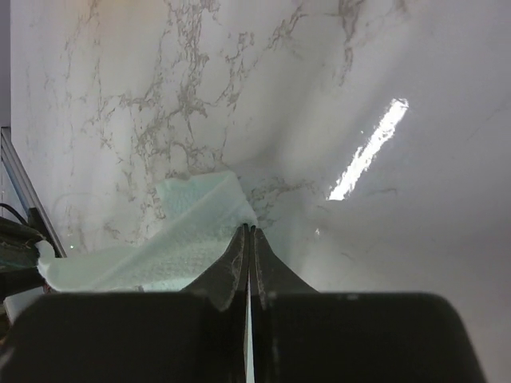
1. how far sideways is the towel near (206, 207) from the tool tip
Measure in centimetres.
2.4 left
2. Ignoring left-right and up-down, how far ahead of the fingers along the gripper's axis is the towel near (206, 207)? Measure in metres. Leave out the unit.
0.025
